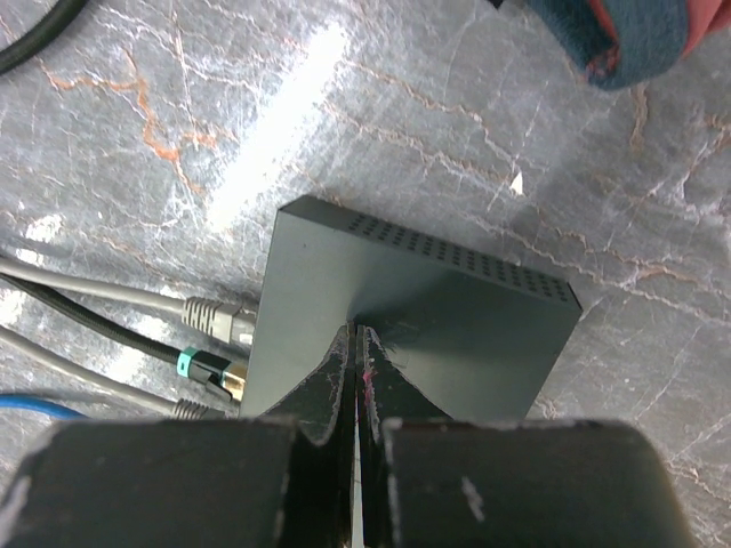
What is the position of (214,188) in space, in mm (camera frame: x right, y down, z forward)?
(-58, -33, 172)

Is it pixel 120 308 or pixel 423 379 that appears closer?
pixel 423 379

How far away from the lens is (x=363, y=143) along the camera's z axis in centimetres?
15.4

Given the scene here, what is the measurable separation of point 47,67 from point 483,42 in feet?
0.53

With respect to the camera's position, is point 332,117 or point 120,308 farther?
point 120,308

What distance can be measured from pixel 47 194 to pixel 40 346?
0.250 feet

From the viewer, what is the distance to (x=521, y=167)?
0.15m

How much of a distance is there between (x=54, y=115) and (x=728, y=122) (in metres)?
0.23

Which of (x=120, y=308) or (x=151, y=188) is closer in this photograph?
(x=151, y=188)

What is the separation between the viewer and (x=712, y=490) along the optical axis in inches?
6.86

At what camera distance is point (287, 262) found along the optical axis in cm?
14.9

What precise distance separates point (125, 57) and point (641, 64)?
6.54 inches

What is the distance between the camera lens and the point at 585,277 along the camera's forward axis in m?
0.15

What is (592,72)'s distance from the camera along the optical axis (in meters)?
0.12

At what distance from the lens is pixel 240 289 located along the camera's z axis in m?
0.19

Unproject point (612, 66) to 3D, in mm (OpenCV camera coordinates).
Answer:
(66, -55, 116)

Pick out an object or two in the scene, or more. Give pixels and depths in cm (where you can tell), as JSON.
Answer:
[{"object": "flat matte black switch", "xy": [411, 307], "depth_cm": 14.5}, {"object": "grey marbled tabletop", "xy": [171, 115], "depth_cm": 16.5}, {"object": "teal band", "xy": [185, 363]}, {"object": "grey plug", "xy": [216, 322], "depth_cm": 17.4}]

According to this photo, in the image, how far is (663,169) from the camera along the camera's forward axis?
5.41 inches
